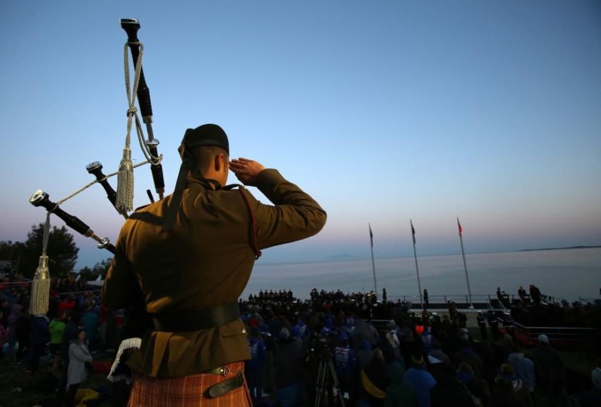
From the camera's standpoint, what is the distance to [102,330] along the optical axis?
35.4 ft

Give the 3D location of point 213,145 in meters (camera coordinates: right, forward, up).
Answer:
(-0.44, 1.59, 0.30)

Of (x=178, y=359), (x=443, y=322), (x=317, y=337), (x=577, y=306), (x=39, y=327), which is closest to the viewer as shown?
(x=178, y=359)

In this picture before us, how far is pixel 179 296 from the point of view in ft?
4.22

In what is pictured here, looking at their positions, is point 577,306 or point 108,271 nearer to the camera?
point 108,271

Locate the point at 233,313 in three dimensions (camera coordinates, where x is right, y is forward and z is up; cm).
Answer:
(-31, 145, -51)

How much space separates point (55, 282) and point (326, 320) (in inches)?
778

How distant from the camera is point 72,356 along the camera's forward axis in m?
5.96

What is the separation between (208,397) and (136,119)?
146cm

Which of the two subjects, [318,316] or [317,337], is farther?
[318,316]

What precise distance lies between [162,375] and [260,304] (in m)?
19.0

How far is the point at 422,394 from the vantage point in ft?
15.0

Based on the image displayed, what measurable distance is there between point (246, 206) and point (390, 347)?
616 centimetres

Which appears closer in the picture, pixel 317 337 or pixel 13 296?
pixel 317 337

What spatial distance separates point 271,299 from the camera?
2197 centimetres

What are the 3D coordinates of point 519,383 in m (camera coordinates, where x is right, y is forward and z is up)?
(3.28, 4.70, -2.70)

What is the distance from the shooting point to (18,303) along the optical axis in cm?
1112

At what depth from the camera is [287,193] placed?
155cm

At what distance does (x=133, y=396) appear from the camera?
1.39 metres

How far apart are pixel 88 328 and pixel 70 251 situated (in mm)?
44285

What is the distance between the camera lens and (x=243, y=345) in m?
1.40

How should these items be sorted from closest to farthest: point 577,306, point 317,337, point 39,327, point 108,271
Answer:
point 108,271 < point 317,337 < point 39,327 < point 577,306

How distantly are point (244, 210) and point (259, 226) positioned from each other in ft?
0.30
